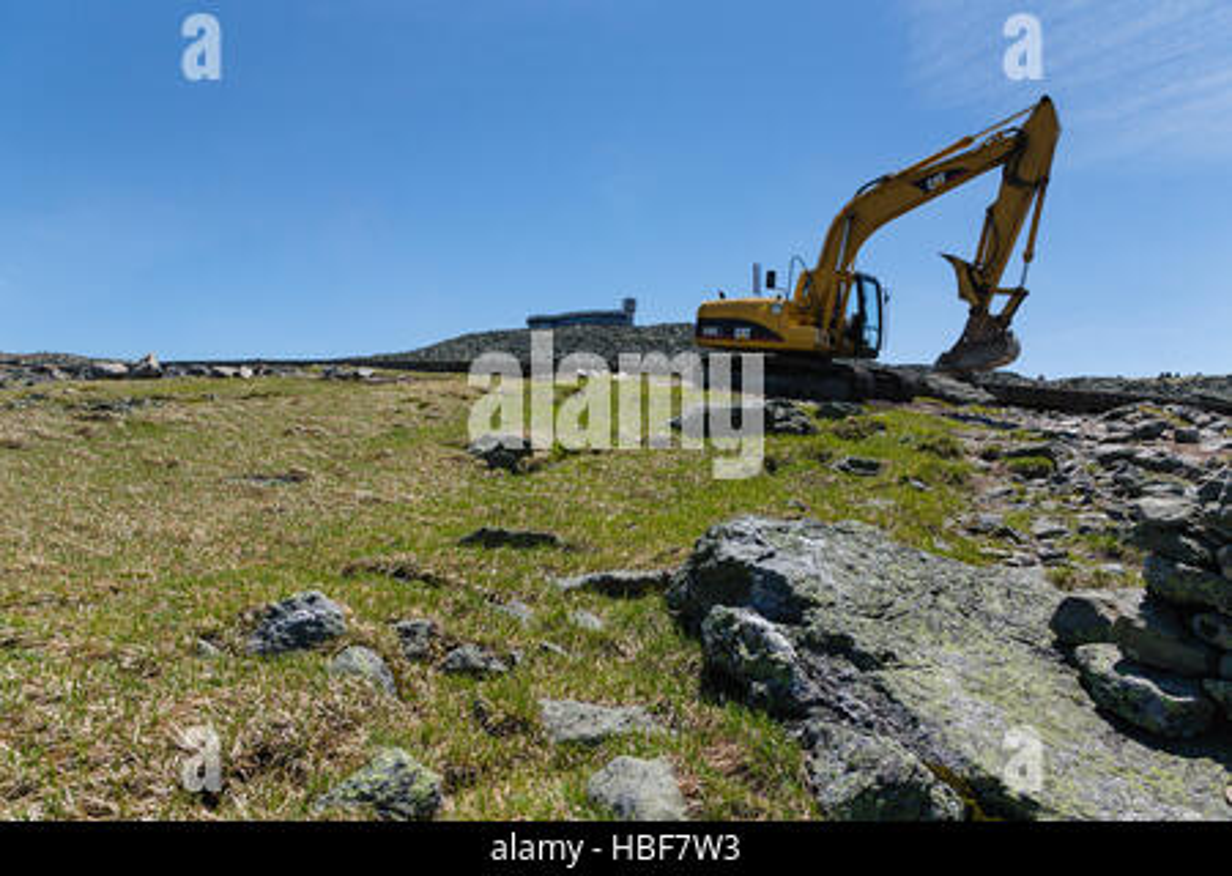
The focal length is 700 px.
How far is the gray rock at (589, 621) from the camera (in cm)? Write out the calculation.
Endpoints: (569, 615), (605, 626)
Actual size ≈ 38.5 cm
Apparent size = √((605 - 569)² + (626 - 615)²) = 38 px
Distance from the camera = focal length × actual size / apparent size = 700 × 38.5 / 38 = 709.2 cm
